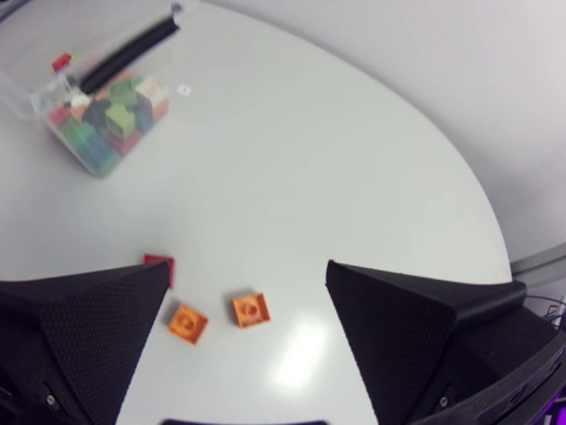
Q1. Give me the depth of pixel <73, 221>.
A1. 0.240 m

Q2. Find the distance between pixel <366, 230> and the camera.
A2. 0.346 m

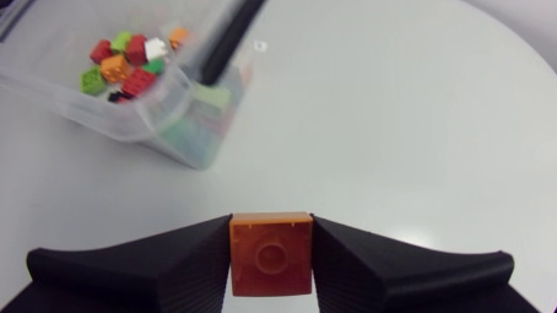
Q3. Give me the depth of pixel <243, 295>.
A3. 0.097 m

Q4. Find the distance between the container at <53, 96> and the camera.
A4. 0.119 m

